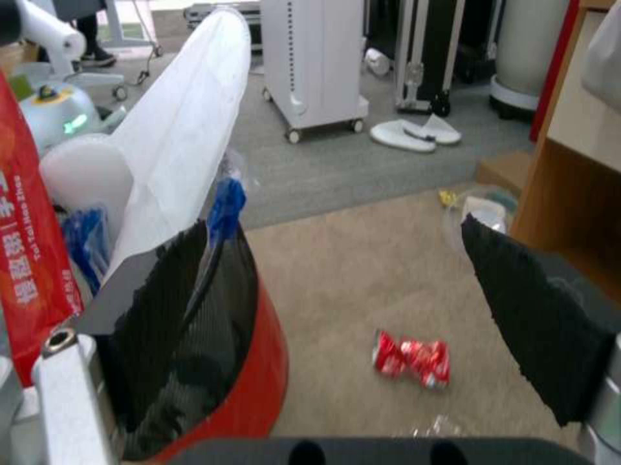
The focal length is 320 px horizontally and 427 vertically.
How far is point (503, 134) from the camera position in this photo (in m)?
1.317

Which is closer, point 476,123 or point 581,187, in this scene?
point 581,187

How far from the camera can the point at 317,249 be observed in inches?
32.25

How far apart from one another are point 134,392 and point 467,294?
0.745 meters

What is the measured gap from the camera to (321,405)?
544 mm

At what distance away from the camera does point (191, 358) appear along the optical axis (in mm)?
221

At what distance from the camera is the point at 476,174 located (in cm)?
103.0

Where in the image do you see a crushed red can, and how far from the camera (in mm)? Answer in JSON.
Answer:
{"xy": [413, 360], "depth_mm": 547}

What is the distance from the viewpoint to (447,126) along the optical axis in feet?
4.143

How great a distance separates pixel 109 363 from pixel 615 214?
941 millimetres

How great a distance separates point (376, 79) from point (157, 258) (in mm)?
2010

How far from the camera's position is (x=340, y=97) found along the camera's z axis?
125.0 cm

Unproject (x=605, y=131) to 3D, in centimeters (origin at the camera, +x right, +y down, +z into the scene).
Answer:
(42.5, -10.9, 45.1)

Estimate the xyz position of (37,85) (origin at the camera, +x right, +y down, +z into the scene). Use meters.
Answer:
(-0.827, -0.334, 0.955)

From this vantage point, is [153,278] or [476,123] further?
[476,123]

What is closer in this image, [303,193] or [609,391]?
[609,391]

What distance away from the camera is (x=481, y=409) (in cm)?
52.8

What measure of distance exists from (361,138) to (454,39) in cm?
51.5
